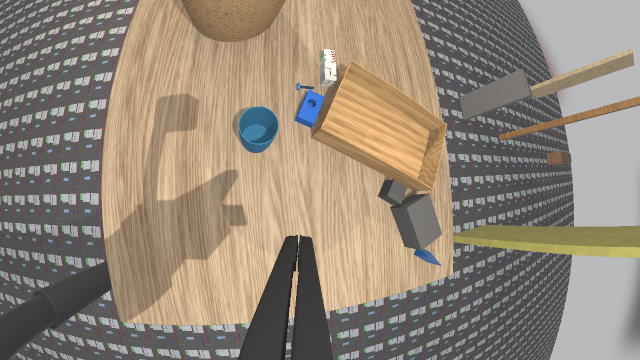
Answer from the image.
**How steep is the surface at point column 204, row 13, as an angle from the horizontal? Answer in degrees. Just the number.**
81

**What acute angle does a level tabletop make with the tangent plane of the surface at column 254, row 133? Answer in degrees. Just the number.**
0

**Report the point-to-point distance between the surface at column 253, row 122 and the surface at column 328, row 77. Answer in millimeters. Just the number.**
169

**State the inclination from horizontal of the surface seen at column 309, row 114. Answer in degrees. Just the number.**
1

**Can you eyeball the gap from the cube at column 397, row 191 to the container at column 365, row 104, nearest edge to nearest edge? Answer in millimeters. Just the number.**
11

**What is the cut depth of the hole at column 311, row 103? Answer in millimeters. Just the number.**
18

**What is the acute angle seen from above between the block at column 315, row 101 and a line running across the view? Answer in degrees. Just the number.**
70

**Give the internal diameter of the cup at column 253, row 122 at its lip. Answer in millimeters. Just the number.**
57

